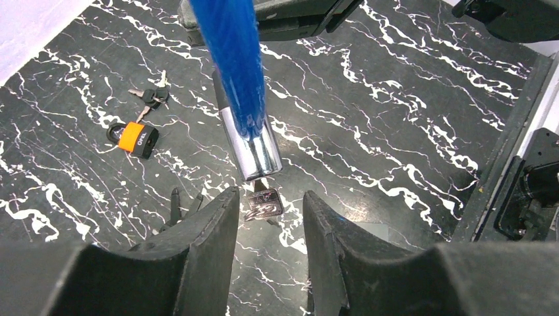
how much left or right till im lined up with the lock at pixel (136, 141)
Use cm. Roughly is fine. 19 centimeters left
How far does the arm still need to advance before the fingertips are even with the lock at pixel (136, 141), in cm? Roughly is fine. 20 centimeters
